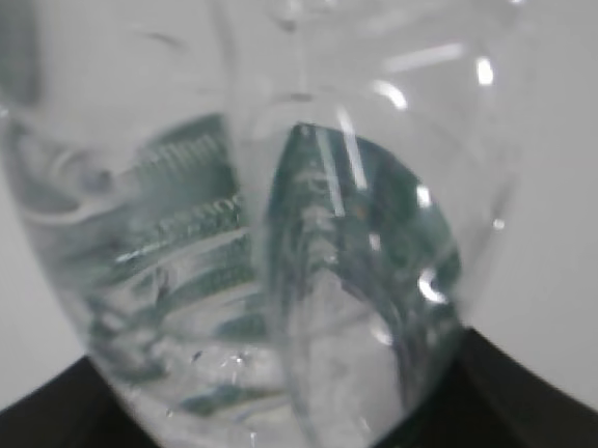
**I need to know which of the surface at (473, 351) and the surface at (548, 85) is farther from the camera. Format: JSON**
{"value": "surface at (548, 85)"}

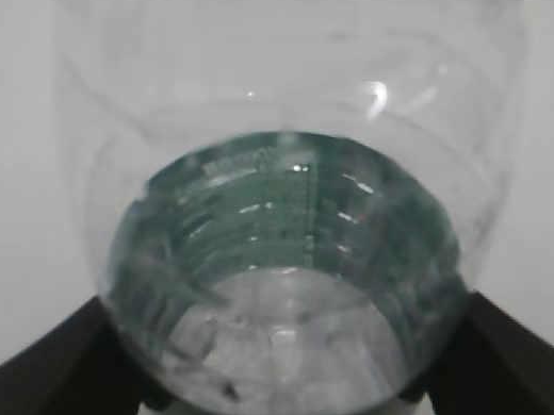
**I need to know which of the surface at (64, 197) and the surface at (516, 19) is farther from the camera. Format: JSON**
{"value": "surface at (516, 19)"}

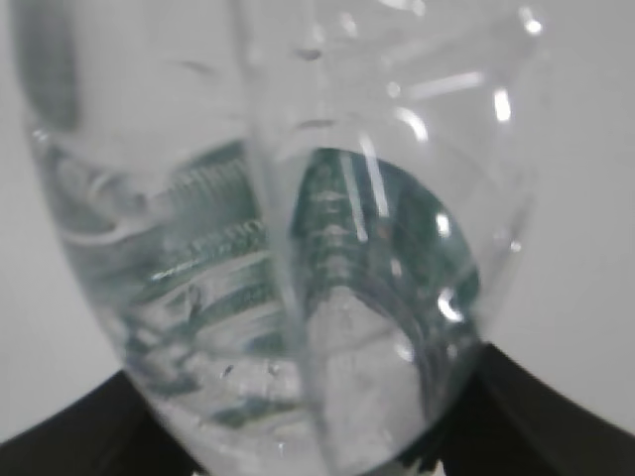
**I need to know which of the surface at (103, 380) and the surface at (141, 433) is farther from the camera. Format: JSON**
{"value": "surface at (103, 380)"}

